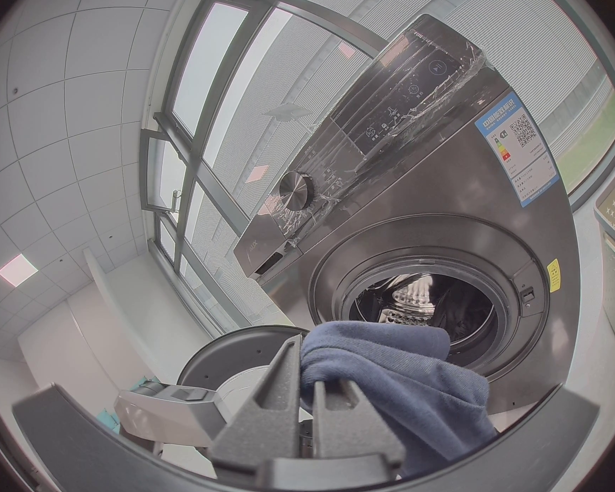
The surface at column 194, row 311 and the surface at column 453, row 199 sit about 4.0 meters from each other.
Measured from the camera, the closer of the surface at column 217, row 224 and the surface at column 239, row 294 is the surface at column 217, row 224.
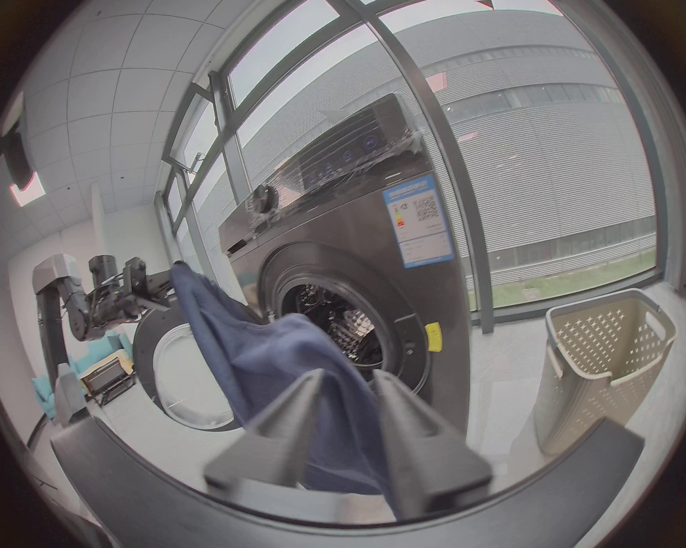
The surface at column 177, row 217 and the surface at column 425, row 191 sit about 3.8 meters from each other.
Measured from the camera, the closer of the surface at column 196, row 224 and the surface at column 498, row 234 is the surface at column 498, row 234.
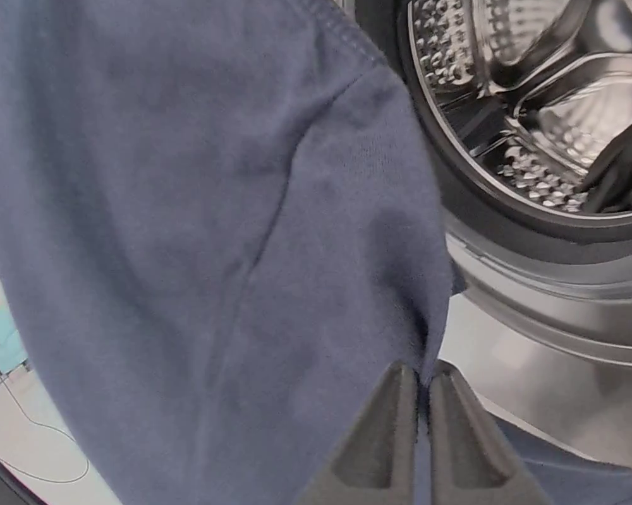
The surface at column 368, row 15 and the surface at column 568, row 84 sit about 0.3 meters from each other.
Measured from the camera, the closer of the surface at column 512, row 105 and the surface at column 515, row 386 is the surface at column 515, row 386.
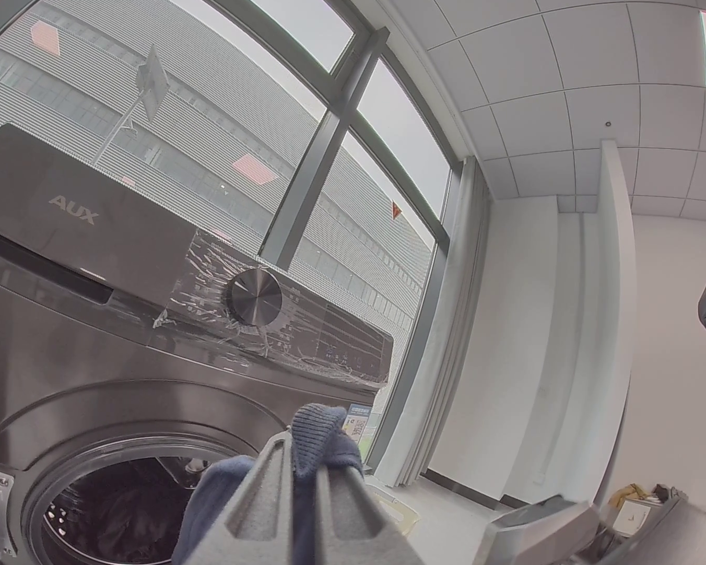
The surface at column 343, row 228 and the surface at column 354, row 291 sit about 0.4 meters from each other.
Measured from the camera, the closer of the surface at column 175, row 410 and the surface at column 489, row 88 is the surface at column 175, row 410.
